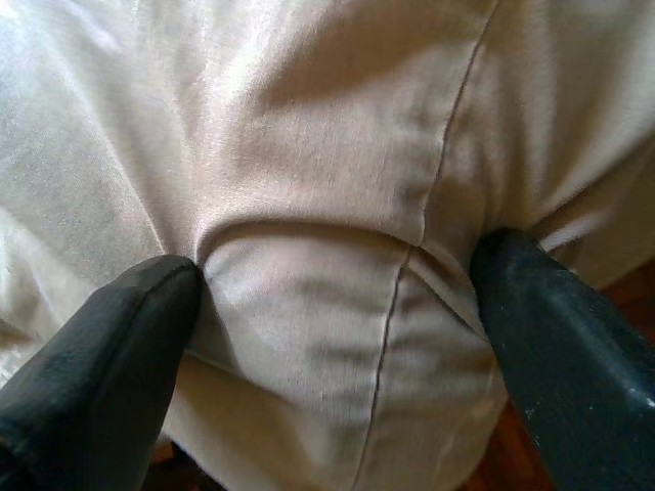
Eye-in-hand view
How far is the point at (385, 353) from me, looking through this camera? Use inches. Tell me briefly.
Approximately 3.5 inches.

Between the point at (527, 107) and the point at (475, 406), how much farther out is the latter? Use inches. Tell me briefly.
0.9 inches.

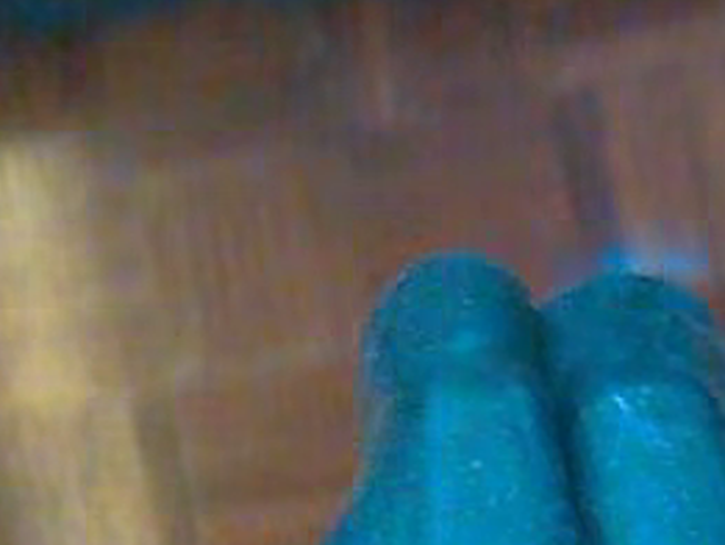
How far is the point at (618, 307) from me, looking through this camera? Use inches. Tell me briefly.
Approximately 3.4 inches.

Between the point at (518, 382) and the point at (534, 79), how much farther out is the latter? Use inches. Tell me briefly.
22.2 inches.

